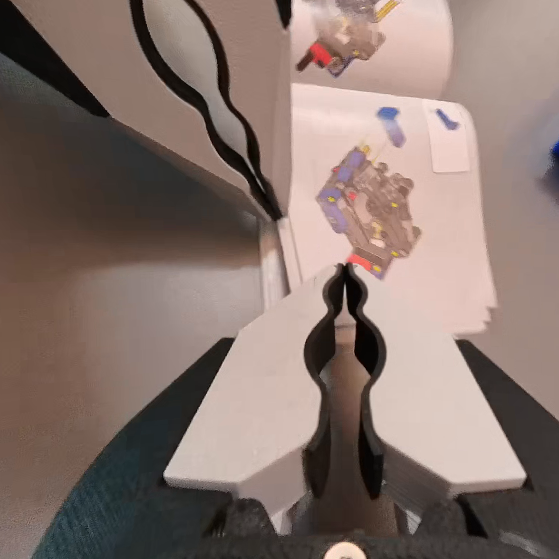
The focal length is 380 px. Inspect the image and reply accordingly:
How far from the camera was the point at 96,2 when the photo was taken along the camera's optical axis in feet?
0.35

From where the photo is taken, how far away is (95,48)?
0.11 m

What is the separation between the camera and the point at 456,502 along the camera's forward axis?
0.183 feet

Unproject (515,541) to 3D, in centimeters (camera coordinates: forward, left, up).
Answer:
(4.8, -3.4, -3.8)

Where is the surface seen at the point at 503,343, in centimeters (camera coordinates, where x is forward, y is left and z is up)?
(16.7, -10.8, -3.1)

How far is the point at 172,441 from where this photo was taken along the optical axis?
0.07m

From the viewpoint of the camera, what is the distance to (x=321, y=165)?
186 millimetres

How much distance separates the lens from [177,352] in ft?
0.50

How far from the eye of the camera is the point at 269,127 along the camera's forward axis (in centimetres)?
13.0

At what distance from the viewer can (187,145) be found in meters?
0.13

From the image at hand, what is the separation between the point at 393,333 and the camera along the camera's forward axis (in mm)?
92
